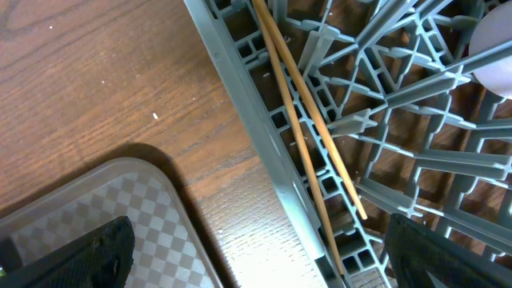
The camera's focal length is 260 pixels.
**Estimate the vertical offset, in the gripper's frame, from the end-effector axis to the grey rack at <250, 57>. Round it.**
Up by 2 in

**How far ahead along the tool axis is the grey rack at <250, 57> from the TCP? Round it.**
About 6 in

